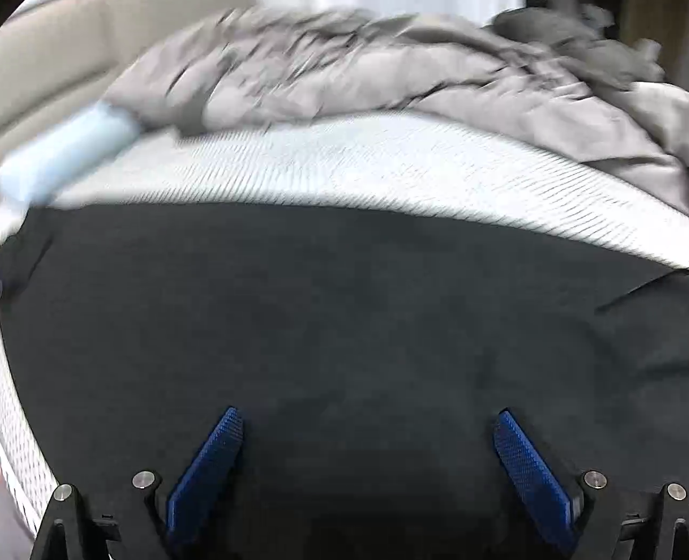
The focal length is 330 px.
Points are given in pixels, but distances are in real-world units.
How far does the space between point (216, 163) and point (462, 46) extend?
0.55 m

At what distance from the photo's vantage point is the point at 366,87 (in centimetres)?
58.9

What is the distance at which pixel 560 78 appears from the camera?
17.72 inches

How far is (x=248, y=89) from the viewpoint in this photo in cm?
63.1

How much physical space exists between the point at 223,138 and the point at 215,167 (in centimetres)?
18.0

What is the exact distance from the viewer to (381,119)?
0.59 m

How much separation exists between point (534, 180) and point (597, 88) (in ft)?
1.07

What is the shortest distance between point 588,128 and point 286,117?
0.56 metres

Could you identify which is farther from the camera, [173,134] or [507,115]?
[173,134]

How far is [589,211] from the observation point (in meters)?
0.33

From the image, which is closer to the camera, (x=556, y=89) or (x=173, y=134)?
(x=556, y=89)

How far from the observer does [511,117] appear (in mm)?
477

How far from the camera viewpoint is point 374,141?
0.50 m

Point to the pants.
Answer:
(354, 301)

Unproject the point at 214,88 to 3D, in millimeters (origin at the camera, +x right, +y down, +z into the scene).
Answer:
(-326, -485, 678)

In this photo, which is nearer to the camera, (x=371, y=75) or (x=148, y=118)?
(x=371, y=75)

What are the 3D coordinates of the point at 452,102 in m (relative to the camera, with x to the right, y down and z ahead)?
(0.198, -0.346, 0.544)

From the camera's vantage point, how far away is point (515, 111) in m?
0.47
